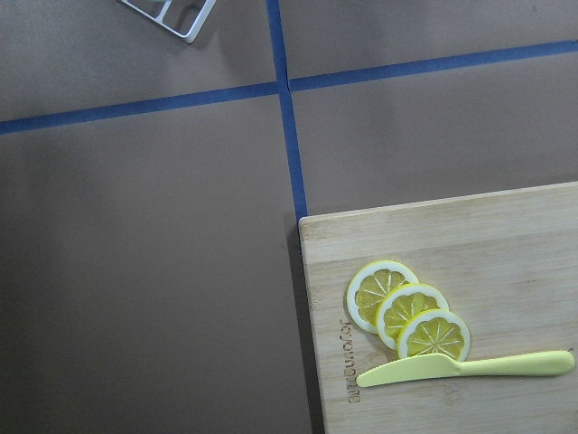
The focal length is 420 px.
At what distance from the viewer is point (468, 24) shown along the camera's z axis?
1.113 ft

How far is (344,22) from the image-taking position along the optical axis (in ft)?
1.11

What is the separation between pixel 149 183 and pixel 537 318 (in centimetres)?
33.8

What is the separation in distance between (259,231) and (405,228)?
0.12 m

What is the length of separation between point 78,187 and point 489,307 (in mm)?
352

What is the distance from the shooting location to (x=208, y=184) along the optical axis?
0.35m

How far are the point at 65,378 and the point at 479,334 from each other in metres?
0.35

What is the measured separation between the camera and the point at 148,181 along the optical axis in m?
0.35

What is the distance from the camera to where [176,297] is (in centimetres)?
35.5

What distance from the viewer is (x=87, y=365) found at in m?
0.36

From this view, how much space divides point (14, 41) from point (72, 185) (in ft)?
0.41

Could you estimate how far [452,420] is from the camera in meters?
0.35

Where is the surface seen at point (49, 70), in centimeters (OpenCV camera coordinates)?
(-19.6, -12.1, 34.2)

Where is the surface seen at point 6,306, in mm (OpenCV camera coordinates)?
(-240, 74, 355)

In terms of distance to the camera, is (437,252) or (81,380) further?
(81,380)

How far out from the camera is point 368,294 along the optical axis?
337mm

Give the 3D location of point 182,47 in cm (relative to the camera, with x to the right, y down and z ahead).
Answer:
(-8.6, -13.9, 34.0)

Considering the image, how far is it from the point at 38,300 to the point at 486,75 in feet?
1.37

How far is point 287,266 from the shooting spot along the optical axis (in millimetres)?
353
